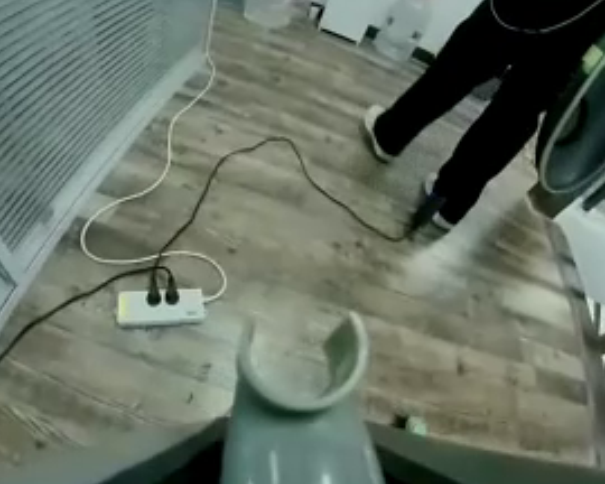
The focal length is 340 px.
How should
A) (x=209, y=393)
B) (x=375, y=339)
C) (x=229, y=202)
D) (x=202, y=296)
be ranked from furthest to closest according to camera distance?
(x=229, y=202) > (x=375, y=339) > (x=202, y=296) > (x=209, y=393)

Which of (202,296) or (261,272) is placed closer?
(202,296)

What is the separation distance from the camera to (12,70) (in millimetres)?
470

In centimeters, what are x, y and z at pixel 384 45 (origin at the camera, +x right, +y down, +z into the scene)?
(62.9, -145.2, 233.1)

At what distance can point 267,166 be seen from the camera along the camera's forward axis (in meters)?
1.22

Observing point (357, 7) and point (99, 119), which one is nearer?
point (99, 119)

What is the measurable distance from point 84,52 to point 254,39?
141.4 centimetres

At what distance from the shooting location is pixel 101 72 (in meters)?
0.78

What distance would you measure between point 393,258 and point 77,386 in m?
1.01

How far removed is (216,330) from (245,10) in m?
2.15

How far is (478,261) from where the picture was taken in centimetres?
132.2

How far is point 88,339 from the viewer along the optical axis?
2.263ft

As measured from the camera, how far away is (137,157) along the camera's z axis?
3.456 feet

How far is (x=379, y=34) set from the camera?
2.33 meters

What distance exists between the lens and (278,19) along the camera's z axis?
203.1cm

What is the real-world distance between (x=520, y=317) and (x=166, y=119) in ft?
5.19

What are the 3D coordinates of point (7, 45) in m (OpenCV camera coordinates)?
(-0.522, -0.368, 0.432)

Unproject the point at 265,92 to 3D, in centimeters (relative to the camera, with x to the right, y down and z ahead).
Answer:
(-16.3, -70.3, 151.8)

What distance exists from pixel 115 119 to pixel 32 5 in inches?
21.12

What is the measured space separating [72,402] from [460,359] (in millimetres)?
1092

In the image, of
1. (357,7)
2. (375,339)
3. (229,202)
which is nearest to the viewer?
(375,339)

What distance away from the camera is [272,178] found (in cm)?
119.5

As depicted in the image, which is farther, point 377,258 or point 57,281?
point 377,258
